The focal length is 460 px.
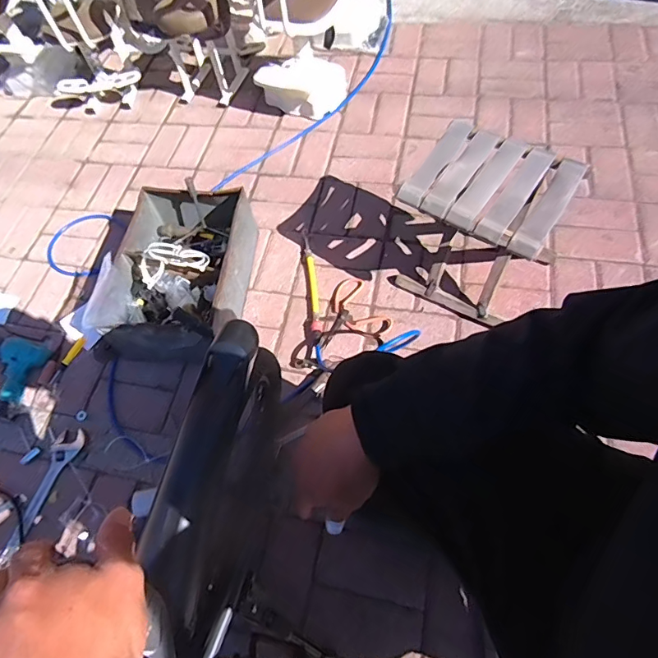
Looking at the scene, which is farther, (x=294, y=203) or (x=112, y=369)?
(x=294, y=203)

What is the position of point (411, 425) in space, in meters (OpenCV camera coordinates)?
(0.076, 0.089, 0.435)

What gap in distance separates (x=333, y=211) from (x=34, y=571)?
109.6cm

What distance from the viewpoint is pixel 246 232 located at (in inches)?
43.12

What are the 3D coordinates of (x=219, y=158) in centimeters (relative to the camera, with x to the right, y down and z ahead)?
(-34.1, -52.9, 140.6)

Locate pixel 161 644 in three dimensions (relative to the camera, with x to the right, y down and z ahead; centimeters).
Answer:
(-11.7, 21.9, 31.7)

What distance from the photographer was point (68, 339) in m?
1.103

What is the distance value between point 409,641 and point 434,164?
2.845ft

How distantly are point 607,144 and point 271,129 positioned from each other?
953 mm

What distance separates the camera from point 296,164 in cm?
134.8

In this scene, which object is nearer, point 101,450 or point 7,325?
point 101,450

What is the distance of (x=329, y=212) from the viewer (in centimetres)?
125.3

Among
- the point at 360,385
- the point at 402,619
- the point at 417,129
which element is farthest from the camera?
the point at 417,129

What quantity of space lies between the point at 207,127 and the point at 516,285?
1067 millimetres

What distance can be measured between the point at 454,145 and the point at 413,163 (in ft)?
1.295

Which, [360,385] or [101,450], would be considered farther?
[101,450]

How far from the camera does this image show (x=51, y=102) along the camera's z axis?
1.580 metres

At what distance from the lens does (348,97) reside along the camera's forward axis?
4.860 ft

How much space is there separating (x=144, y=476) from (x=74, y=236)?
0.744 m

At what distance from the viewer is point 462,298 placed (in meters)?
1.099

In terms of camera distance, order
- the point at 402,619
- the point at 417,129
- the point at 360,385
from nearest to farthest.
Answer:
the point at 360,385
the point at 402,619
the point at 417,129

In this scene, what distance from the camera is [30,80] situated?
5.168 feet

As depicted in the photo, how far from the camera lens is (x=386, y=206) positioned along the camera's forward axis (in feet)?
4.090
